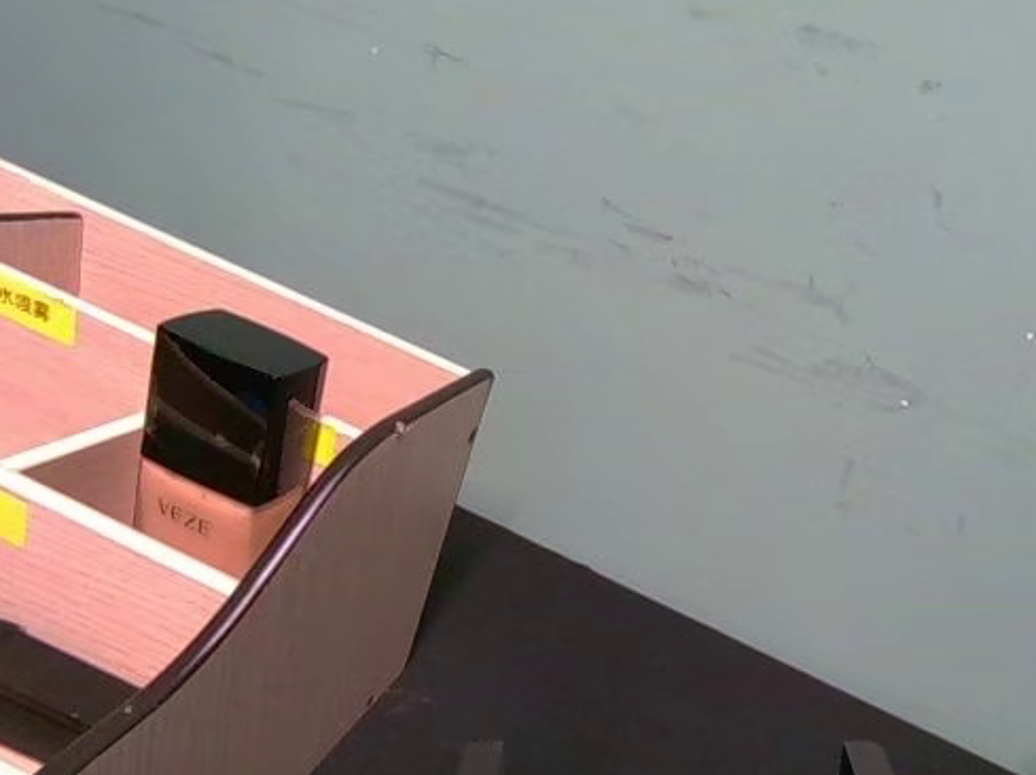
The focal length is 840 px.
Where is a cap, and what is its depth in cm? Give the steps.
Location: (231, 411)
Opposite edges: (218, 493), (246, 319)
Span in pixels = √((246 − 218)² + (493 − 319)²) = 176 px
Actual span ≈ 4.9 cm
Depth = focal length × actual span ÷ span in pixels = 840 × 4.9 ÷ 176 = 23.4 cm
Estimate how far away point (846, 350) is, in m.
0.408
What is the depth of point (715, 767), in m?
0.362
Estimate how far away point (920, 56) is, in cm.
35.5
